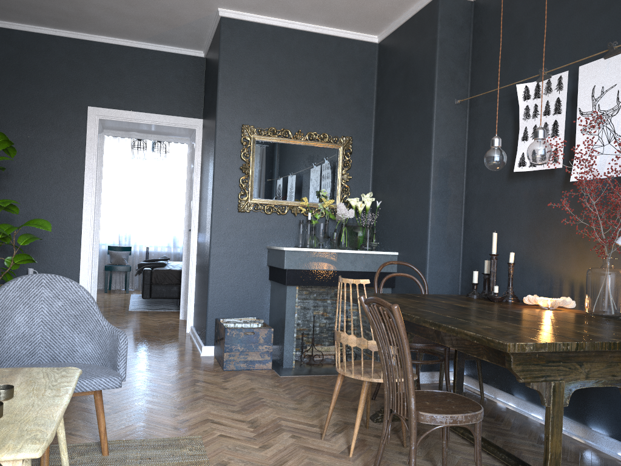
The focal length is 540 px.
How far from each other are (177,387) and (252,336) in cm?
76

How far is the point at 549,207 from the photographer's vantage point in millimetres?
3300

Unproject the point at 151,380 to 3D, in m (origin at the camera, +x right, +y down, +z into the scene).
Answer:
(-1.12, 0.97, 3.78)

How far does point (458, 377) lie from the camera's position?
129 inches

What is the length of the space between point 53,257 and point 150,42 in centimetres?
239

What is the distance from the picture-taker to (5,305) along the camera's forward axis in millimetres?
2369

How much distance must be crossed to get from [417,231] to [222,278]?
5.68ft

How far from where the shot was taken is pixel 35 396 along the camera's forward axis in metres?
1.51

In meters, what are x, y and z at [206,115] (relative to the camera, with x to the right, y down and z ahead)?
(-1.05, -1.27, 5.41)

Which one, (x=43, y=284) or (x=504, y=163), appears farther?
(x=504, y=163)

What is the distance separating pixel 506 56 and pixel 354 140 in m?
1.66

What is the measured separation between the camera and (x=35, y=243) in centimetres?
528

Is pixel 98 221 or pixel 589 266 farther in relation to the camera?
pixel 98 221

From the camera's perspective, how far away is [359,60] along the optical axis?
5.07m

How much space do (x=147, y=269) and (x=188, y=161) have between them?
1654 millimetres

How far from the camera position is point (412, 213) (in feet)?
14.2

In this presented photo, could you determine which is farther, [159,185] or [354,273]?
[159,185]

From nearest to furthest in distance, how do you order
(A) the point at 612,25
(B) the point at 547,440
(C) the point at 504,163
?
(B) the point at 547,440, (C) the point at 504,163, (A) the point at 612,25

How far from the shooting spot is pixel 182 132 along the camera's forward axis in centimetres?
626

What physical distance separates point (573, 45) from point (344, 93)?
7.36ft

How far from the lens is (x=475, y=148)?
4.07 meters

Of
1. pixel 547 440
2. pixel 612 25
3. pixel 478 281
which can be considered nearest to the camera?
pixel 547 440

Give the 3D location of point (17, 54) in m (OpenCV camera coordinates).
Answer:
(-2.84, -1.81, 5.22)
